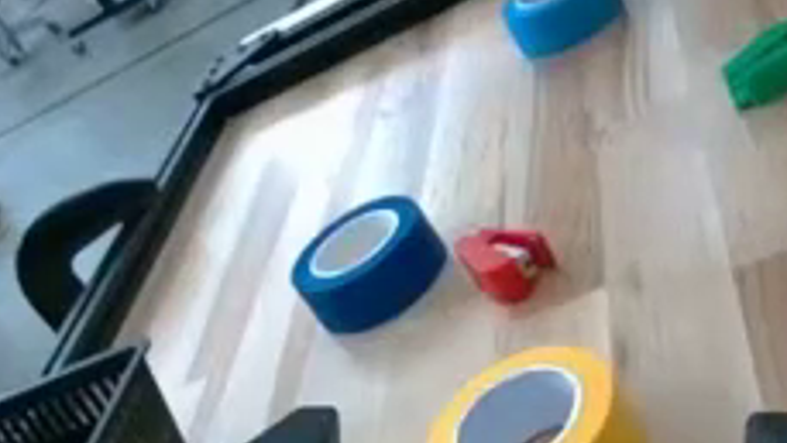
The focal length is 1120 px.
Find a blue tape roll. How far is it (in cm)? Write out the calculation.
Location: (372, 259)
Endpoints: (310, 305), (427, 226)
Size in the image = √((427 − 310)² + (305 − 226)²) = 141 px
Actual size ≈ 5.8 cm
Depth = focal length × actual size ÷ size in the image = 1120 × 5.8 ÷ 141 = 46.1 cm
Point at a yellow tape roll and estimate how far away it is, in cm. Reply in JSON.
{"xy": [534, 434], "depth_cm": 32.0}
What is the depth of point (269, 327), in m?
0.504
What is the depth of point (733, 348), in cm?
33.8
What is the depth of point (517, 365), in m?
0.339
